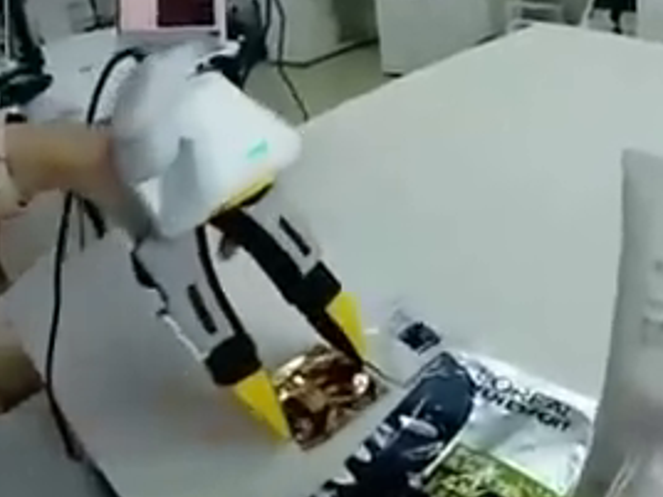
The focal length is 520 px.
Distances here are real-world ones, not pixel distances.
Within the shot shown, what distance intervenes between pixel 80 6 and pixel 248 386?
5.552m

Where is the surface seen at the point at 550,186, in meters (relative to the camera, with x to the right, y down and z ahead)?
(0.202, -0.060, 0.454)

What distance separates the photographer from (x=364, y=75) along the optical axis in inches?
125.37

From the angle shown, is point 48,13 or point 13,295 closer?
point 13,295

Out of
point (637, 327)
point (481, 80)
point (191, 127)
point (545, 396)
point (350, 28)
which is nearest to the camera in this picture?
point (637, 327)

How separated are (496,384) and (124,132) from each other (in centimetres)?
23.4

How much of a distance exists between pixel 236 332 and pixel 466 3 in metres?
2.681

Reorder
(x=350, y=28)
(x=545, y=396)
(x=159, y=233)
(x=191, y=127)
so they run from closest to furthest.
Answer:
(x=191, y=127) → (x=159, y=233) → (x=545, y=396) → (x=350, y=28)

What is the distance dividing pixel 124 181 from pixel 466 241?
0.273 m

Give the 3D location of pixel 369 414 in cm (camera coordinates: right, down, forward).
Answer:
(2.1, 9.3, 28.4)

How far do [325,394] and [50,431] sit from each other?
20.8cm

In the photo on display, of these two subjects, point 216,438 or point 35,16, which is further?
point 35,16

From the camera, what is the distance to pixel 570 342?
29.8 cm

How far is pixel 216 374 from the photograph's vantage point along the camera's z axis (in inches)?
10.18

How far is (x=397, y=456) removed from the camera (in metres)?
0.255

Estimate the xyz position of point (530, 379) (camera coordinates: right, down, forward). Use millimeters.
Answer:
(115, 75, 281)

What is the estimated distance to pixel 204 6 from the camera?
21.90 inches

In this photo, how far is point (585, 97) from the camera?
63.2 cm

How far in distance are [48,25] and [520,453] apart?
5.574 m

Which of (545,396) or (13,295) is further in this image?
(13,295)

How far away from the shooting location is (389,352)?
0.323 m

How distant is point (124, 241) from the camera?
0.512 meters

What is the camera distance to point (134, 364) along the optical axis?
354 millimetres
